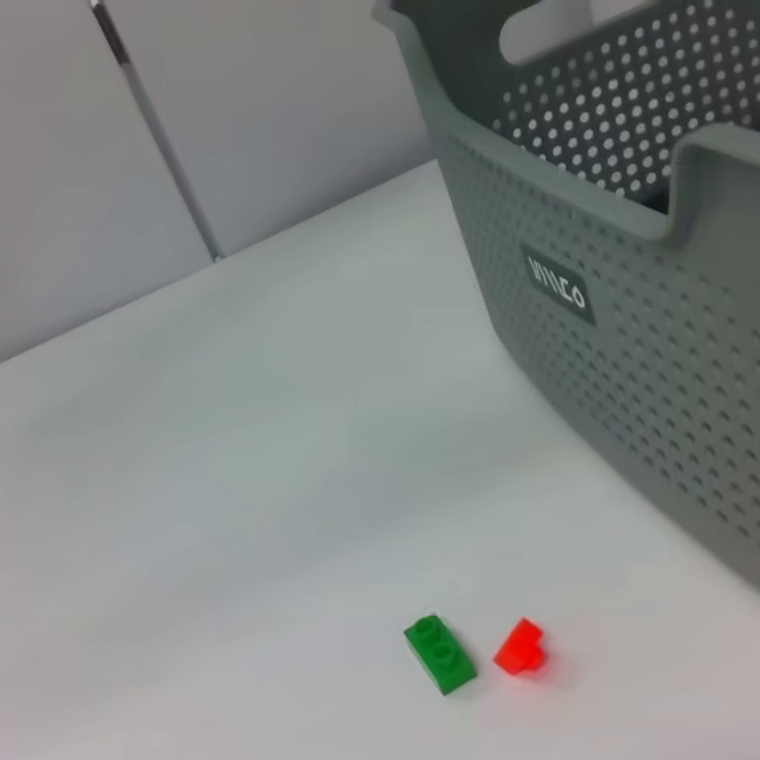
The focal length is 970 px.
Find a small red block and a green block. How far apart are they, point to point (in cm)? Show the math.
Small red block: at (520, 656), depth ≈ 36.4 cm
Green block: at (432, 640), depth ≈ 38.7 cm
Offset in the image plane ≈ 3.0 cm
Depth offset = 38.7 - 36.4 = 2.3 cm
Distance = √(offset in the image plane² + depth offset²) = √(3.0² + 2.3²) = 3.8 cm
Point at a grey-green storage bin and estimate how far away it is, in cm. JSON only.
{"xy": [674, 329], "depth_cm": 31.1}
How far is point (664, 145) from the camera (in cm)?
55.7
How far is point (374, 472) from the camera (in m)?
0.500
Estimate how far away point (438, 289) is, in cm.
62.5
